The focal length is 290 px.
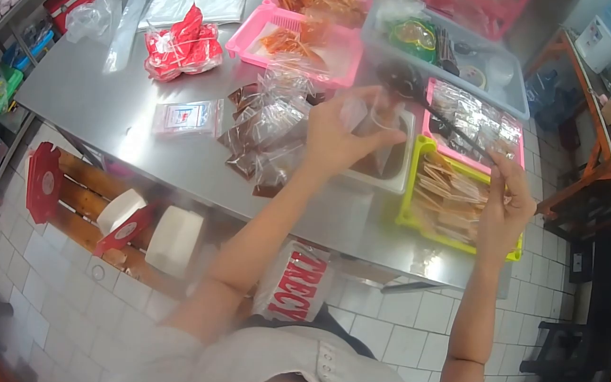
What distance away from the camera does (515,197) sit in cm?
23.8

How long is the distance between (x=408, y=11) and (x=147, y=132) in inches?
27.61

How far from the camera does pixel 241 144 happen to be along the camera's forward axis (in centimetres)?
54.9

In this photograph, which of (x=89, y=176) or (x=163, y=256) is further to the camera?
(x=89, y=176)

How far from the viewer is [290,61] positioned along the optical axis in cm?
57.5

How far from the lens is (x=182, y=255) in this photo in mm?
799

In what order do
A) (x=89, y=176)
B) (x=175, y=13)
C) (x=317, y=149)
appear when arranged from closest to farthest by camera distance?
(x=317, y=149), (x=175, y=13), (x=89, y=176)

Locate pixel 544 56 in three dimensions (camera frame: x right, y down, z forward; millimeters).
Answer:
(1690, -890, 1353)

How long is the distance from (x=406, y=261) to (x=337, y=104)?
35.4 cm

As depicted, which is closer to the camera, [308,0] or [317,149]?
[317,149]

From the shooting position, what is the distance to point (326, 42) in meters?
0.66

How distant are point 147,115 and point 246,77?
245 millimetres

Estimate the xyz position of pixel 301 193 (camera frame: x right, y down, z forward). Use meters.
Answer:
(-0.004, 0.003, 0.332)

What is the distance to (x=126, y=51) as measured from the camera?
1.976 ft

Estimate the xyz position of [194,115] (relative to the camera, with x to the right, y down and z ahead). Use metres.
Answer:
(-0.231, -0.154, 0.562)

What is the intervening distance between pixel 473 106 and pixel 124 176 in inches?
46.60

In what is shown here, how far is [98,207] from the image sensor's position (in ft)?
2.71

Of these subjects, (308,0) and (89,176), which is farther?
(89,176)

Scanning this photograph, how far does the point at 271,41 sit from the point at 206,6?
27.9cm

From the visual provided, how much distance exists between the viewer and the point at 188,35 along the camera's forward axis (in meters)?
0.57

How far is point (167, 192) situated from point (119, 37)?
512 mm

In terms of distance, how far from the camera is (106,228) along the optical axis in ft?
2.49

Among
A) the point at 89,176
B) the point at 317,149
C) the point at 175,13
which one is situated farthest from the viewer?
the point at 89,176
